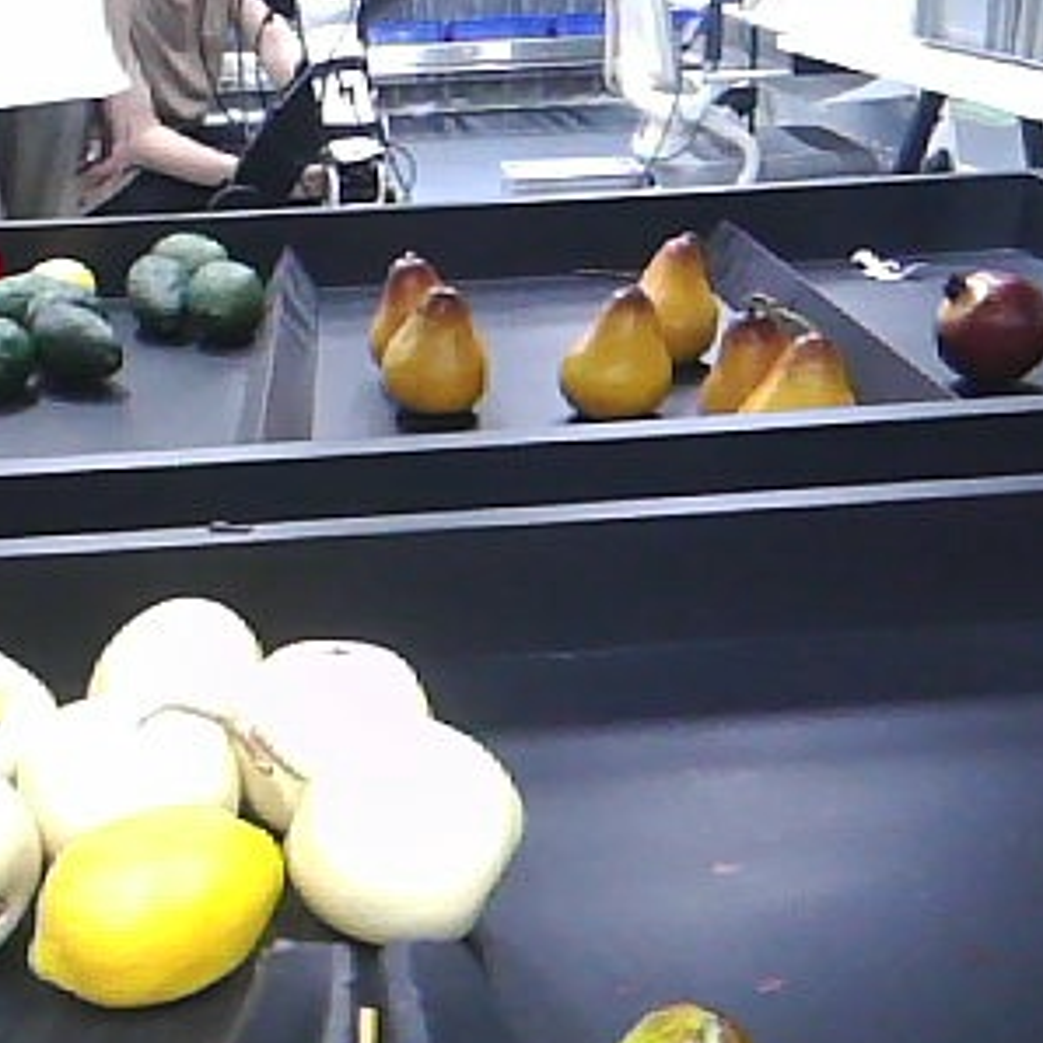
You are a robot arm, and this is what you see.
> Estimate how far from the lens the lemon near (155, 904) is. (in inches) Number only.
22.8
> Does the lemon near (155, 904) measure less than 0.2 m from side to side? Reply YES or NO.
YES
